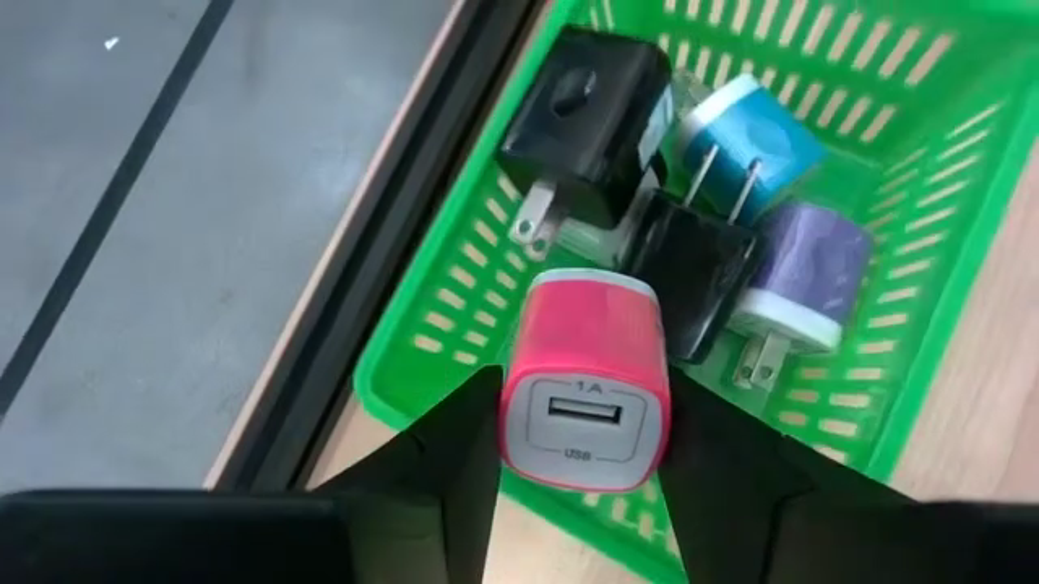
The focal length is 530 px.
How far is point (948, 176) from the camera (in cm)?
12.7
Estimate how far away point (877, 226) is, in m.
0.149
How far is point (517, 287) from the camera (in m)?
0.159
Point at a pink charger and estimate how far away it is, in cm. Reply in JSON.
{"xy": [586, 396], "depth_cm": 8.7}
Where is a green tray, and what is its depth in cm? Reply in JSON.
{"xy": [903, 73], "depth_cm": 13.9}
